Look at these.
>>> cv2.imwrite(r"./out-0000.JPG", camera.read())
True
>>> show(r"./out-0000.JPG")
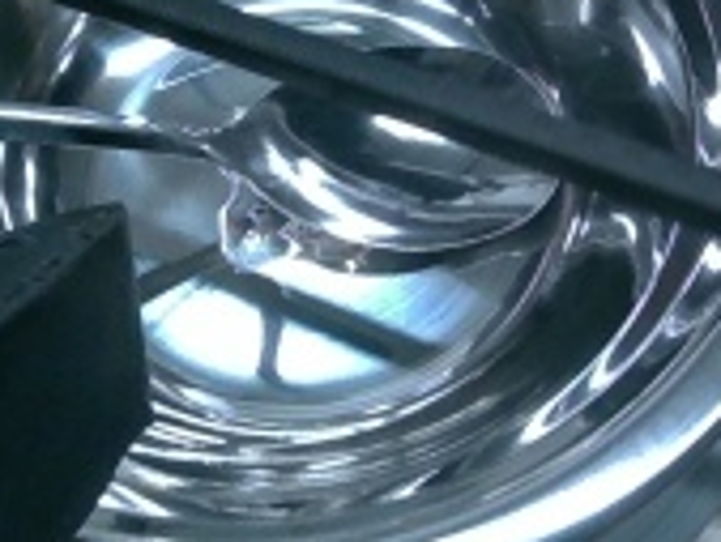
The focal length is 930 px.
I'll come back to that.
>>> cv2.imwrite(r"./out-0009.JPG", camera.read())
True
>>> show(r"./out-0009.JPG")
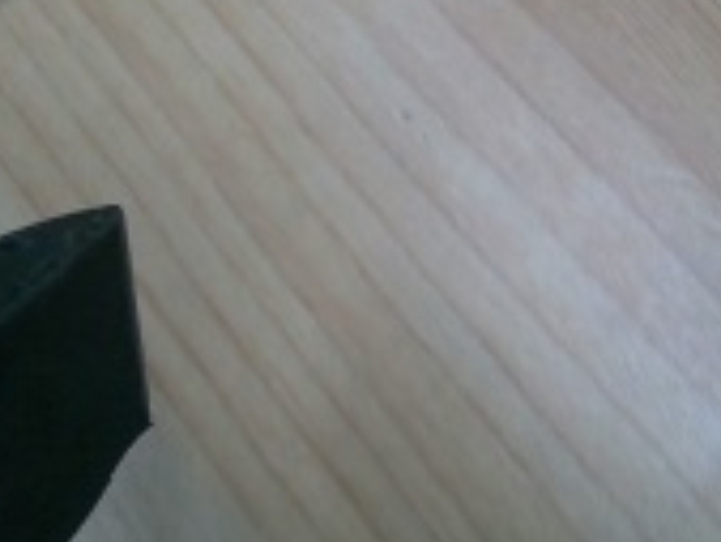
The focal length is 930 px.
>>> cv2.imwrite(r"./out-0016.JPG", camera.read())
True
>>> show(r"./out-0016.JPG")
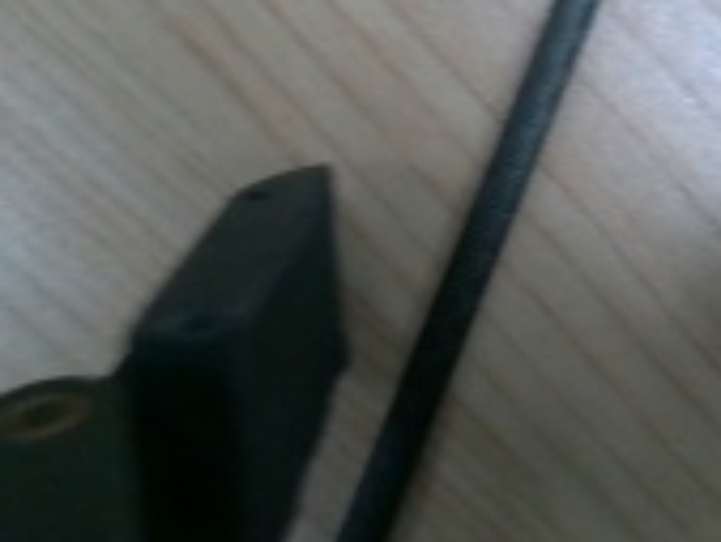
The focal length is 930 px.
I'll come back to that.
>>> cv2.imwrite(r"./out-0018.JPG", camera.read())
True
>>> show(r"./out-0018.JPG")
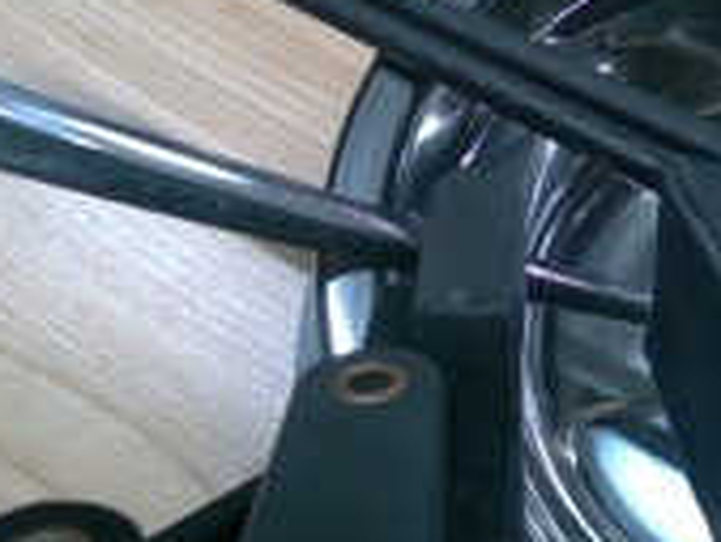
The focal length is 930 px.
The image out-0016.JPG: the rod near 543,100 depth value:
10.3 centimetres
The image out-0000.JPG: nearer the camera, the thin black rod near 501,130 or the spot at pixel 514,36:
the thin black rod near 501,130
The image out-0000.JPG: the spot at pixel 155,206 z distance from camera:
14.5 centimetres
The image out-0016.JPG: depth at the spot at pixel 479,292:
10.7 centimetres
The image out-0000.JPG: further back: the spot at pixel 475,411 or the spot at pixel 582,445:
the spot at pixel 475,411
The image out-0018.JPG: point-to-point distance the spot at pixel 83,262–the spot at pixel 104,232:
0.6 centimetres
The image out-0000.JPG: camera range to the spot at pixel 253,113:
14.4 centimetres
